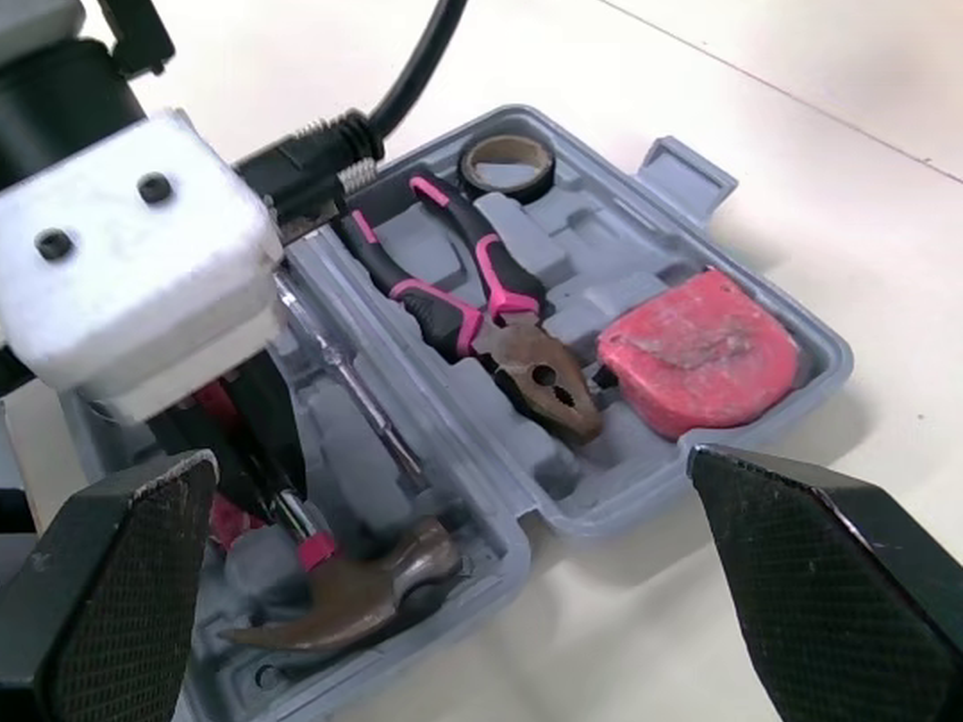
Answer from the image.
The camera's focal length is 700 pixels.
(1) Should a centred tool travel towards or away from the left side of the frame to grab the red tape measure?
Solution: away from
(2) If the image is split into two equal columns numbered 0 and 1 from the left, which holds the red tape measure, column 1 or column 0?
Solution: column 1
